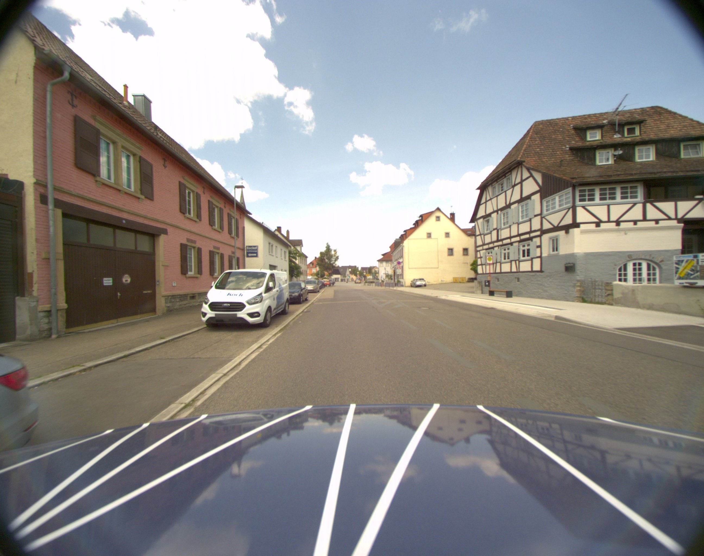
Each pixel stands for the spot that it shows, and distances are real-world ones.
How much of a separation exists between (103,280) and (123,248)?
3.08m

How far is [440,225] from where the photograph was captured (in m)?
43.7

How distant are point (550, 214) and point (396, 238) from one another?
43.0 meters

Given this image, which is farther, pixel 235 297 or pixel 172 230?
pixel 172 230

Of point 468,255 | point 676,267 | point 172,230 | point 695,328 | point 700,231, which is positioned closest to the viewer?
point 695,328

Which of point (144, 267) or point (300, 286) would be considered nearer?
point (144, 267)

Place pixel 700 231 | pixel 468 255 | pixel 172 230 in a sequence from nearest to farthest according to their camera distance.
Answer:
pixel 172 230 < pixel 700 231 < pixel 468 255

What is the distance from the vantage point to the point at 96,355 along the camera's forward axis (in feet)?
17.6

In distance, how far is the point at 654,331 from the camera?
7.02 m

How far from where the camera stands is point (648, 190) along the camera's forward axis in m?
13.5

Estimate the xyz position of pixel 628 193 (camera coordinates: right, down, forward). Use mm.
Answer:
(13504, -4294, 12134)

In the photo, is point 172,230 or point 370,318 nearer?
point 370,318

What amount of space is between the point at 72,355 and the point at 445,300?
59.3 feet

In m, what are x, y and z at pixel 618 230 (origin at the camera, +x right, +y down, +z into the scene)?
(12.99, -2.47, 12.10)

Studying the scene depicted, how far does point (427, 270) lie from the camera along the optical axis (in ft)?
143

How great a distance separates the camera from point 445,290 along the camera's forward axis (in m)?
28.7

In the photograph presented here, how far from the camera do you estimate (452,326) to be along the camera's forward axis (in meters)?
8.29

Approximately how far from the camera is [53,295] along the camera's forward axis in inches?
258

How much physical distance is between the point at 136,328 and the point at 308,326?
19.3 feet

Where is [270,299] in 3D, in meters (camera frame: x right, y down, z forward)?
(-2.86, 0.66, 8.58)

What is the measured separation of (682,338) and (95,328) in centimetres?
1687

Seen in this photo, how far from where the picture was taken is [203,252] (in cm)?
1447

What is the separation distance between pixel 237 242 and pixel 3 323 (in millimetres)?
14514
